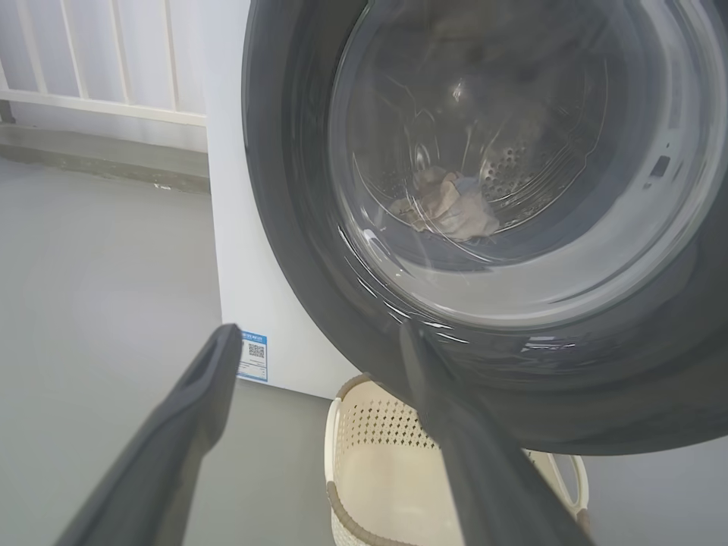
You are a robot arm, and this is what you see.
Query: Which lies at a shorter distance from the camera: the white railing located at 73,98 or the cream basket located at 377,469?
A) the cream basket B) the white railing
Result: A)
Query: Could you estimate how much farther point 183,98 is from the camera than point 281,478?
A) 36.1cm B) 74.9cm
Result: B)
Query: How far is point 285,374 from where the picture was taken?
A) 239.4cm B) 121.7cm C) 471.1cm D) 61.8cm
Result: D)
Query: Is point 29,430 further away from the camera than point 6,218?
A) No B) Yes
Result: A)
